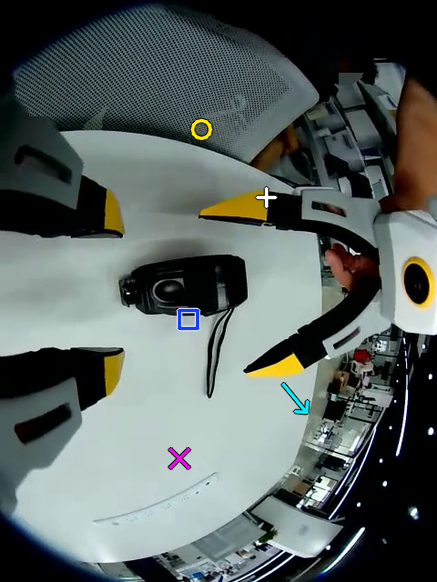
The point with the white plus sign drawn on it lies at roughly 11.3 cm from the camera.
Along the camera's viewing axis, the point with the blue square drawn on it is 21.8 cm out.
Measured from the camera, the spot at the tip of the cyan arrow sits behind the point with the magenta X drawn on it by 32.3 cm.
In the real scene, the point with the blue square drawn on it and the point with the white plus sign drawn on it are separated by 15.4 cm, point to point.
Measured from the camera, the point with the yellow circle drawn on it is 20.4 cm away.
